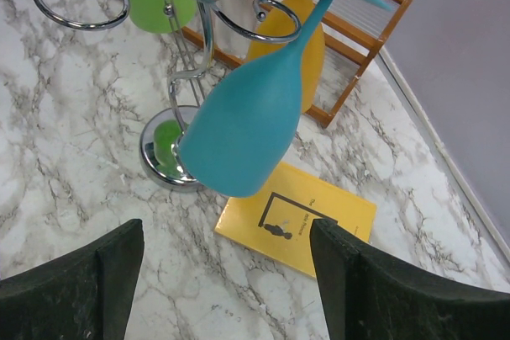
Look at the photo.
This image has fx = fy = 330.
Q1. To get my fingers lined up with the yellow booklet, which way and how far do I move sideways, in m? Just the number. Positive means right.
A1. +0.050

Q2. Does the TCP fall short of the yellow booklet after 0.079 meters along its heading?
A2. Yes.

